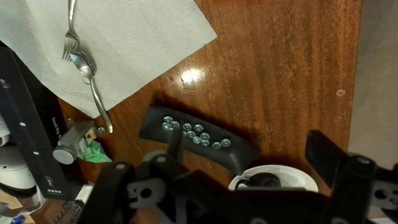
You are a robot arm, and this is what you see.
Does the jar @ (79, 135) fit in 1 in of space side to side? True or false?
false
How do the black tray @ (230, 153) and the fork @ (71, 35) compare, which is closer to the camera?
the fork
